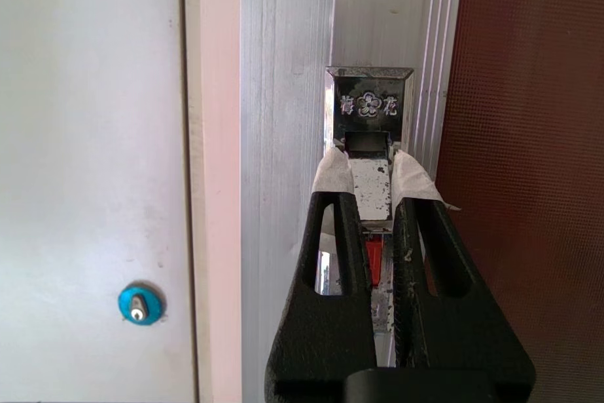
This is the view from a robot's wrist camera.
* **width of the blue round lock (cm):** 3.4
